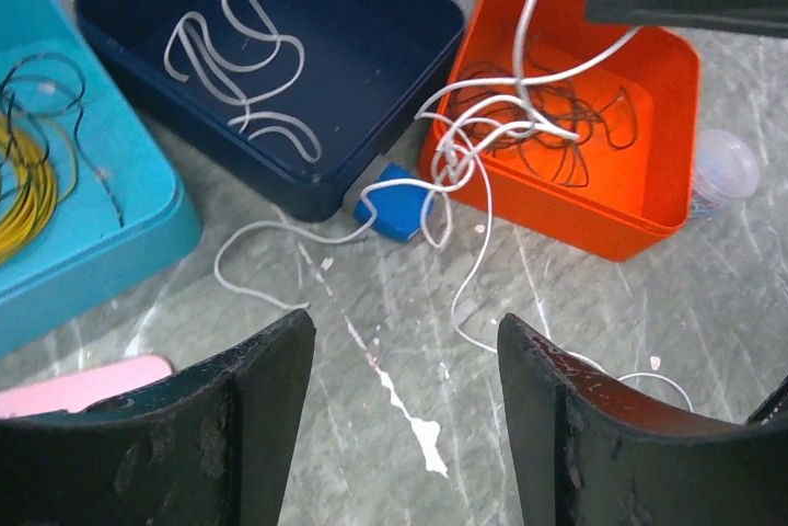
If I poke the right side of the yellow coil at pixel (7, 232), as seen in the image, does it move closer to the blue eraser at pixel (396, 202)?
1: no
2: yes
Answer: 1
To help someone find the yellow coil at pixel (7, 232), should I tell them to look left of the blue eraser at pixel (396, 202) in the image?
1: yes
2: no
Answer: 1
